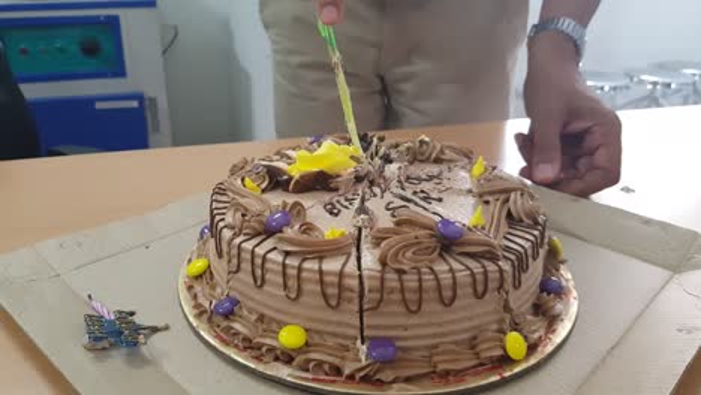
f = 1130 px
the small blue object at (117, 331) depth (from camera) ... 78.2 cm
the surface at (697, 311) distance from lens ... 83.5 cm
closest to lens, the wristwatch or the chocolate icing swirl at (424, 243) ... the chocolate icing swirl
